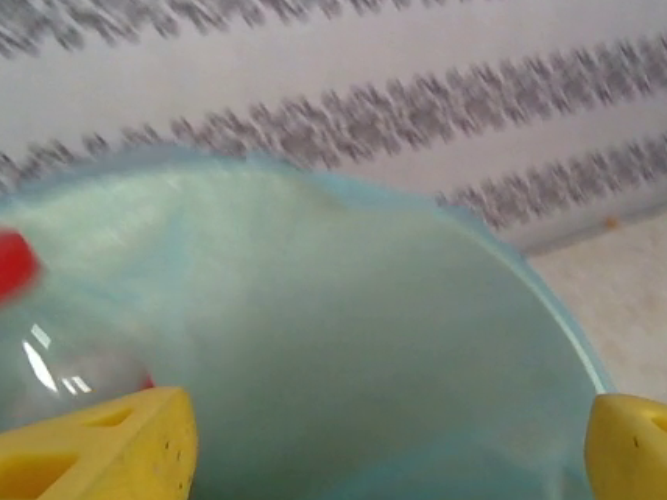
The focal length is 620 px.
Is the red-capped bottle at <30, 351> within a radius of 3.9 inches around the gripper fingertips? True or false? false
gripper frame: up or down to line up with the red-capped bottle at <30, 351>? down
